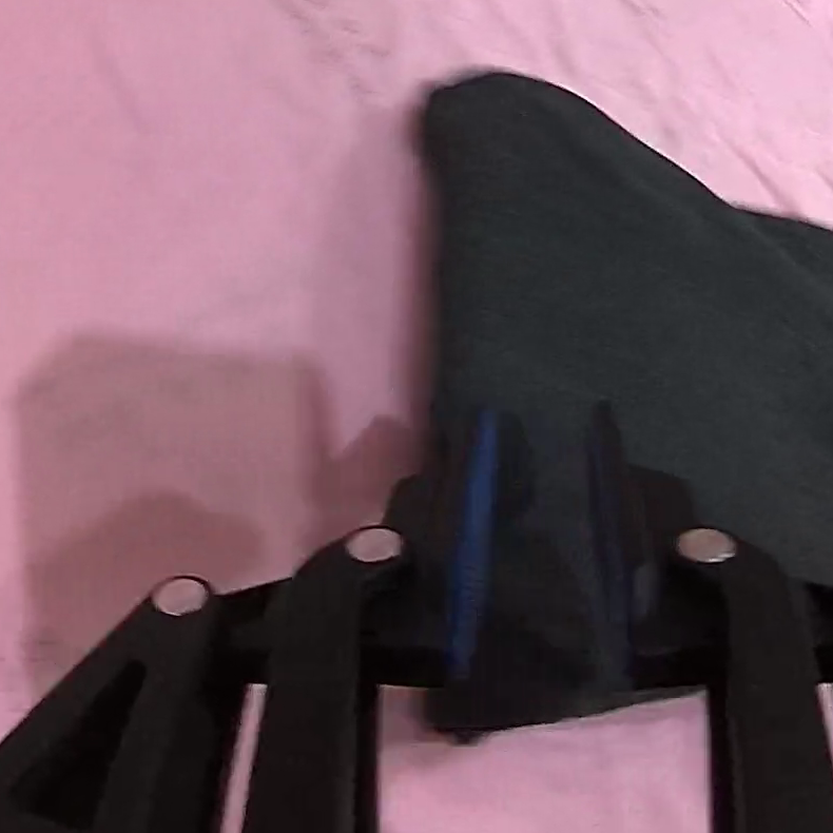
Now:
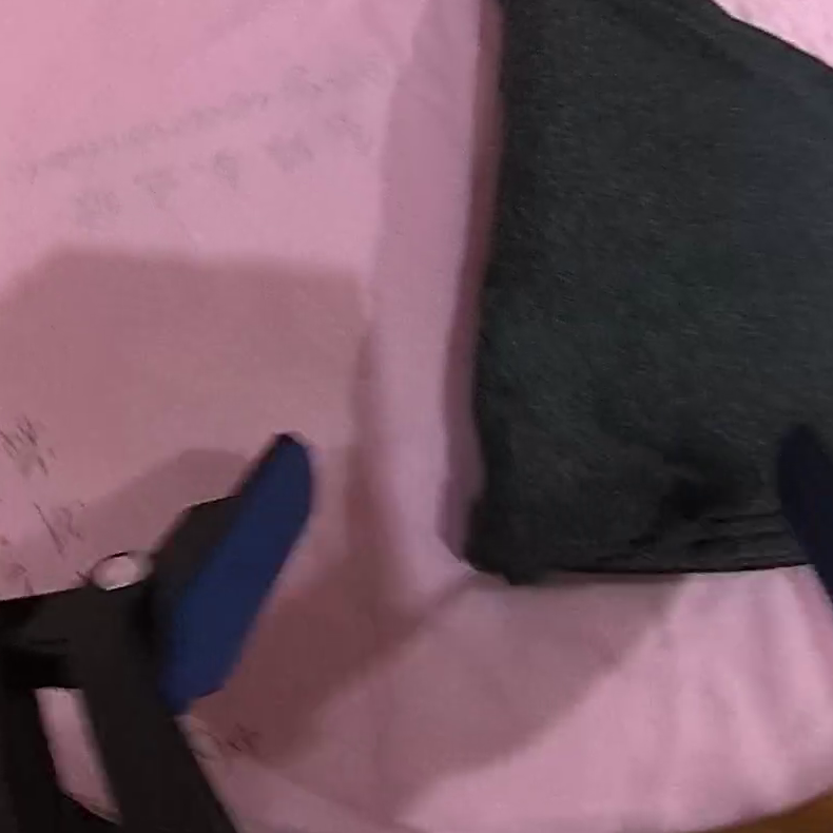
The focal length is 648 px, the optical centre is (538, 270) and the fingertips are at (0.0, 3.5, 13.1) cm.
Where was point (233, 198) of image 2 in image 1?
[178, 425]
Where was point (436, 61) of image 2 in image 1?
[359, 255]
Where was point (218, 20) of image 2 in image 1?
[154, 240]
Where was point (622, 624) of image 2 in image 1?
[566, 756]
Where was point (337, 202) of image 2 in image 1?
[270, 422]
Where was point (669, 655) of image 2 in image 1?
[609, 773]
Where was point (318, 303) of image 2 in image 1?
[262, 519]
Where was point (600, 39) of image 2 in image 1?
[526, 208]
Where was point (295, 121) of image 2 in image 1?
[229, 340]
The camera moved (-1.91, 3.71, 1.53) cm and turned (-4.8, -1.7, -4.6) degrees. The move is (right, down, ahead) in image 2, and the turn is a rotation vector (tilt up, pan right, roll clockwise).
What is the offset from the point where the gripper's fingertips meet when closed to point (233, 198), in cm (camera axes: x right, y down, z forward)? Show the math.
Match in image 1: (178, 425)
Lens distortion: too large to triangulate
Estimated depth ≈ 14.0 cm
Right of the camera ≈ -7.2 cm
Down from the camera ≈ -1.7 cm
Offset = (right, down, depth) - fingertips = (-7.2, -1.7, 14.0) - (0.0, 3.5, 13.1) = (-7.2, -5.2, 0.9) cm
Between the fingers? no
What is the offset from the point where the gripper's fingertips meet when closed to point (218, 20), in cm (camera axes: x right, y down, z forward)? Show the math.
Match in image 1: (154, 240)
Lens distortion: too large to triangulate
Estimated depth ≈ 15.7 cm
Right of the camera ≈ -9.0 cm
Down from the camera ≈ -7.1 cm
Offset = (right, down, depth) - fingertips = (-9.0, -7.1, 15.7) - (0.0, 3.5, 13.1) = (-9.0, -10.6, 2.6) cm
Between the fingers? no
